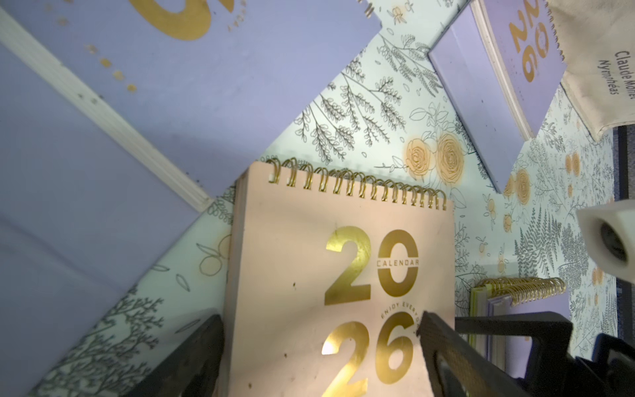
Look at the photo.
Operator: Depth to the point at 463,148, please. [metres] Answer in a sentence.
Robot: The point at 463,148 sits about 0.201 meters away.
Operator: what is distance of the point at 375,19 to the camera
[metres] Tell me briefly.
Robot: Close to 0.133 meters.
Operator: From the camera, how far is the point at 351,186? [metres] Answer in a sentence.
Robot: It's roughly 0.117 meters from the lens.
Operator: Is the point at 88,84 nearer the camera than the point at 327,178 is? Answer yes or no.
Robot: yes
